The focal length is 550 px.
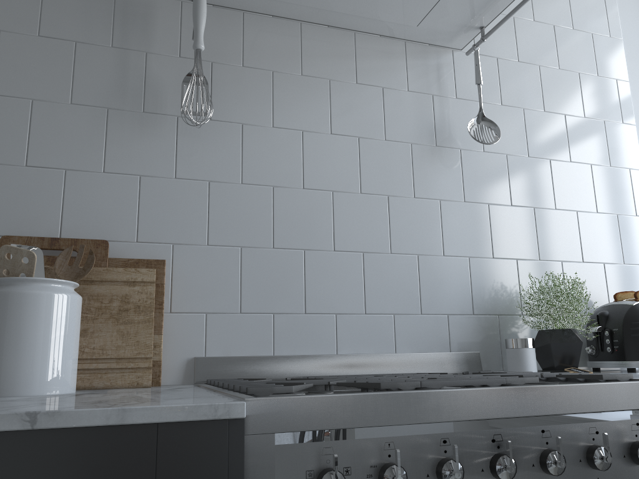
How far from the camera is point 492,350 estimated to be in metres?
1.57

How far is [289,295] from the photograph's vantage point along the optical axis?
1.41 metres

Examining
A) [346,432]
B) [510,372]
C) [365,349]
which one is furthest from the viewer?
[365,349]

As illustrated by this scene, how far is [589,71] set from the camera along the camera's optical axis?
1.93 meters

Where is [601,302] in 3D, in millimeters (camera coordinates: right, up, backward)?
(884, -198, -1732)

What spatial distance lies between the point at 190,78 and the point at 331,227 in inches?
20.6

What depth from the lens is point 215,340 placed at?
4.36 feet

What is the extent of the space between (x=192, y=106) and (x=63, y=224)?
16.2 inches

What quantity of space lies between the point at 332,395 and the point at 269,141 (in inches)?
34.3

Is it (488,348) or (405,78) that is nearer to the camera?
(488,348)

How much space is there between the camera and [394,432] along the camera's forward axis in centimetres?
79

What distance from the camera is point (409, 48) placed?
5.57 feet

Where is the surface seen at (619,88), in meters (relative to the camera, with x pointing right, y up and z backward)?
(1.06, 0.53, -1.96)

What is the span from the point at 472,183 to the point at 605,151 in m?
0.56

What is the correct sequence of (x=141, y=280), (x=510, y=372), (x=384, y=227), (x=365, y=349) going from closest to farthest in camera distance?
1. (x=141, y=280)
2. (x=510, y=372)
3. (x=365, y=349)
4. (x=384, y=227)

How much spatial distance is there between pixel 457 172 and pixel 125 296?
1.01m

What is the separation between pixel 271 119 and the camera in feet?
4.91

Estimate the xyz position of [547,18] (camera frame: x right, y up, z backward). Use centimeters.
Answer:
(79, 77, -192)

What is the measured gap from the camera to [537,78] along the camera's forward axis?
1.84 m

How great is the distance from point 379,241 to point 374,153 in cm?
26

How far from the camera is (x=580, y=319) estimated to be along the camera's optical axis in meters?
1.45

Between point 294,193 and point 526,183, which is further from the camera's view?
point 526,183
